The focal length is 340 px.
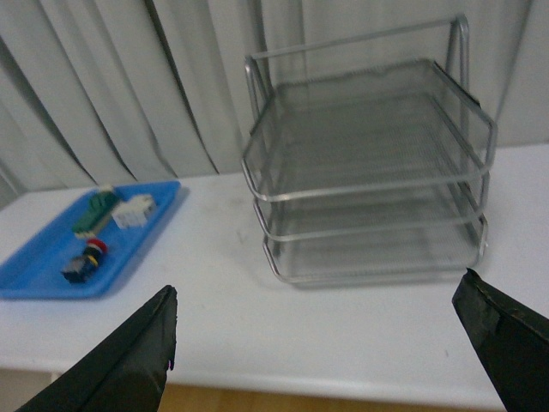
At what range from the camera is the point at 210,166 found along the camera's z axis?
797 millimetres

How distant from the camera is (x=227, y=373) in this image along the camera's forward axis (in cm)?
39.6

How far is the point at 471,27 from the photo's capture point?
0.54 metres

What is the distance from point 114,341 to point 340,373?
34.3 cm

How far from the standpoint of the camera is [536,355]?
0.07 metres

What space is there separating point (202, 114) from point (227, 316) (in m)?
0.42

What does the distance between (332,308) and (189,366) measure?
19.2 centimetres

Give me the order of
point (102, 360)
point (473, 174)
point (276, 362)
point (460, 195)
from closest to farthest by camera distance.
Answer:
point (102, 360)
point (473, 174)
point (276, 362)
point (460, 195)

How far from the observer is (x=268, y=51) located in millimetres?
551

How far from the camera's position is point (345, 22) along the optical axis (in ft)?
1.83

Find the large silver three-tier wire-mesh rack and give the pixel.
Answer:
(369, 184)

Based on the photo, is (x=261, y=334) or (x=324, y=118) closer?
(x=261, y=334)

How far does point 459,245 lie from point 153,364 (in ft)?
1.61

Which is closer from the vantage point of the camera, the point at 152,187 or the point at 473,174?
the point at 473,174

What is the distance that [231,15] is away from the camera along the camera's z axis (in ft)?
1.83

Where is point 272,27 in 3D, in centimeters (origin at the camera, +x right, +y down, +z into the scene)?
(-0.4, -30.6, 56.8)

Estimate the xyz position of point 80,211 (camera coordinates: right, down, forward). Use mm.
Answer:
(-447, 3, 779)

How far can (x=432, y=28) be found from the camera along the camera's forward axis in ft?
1.79
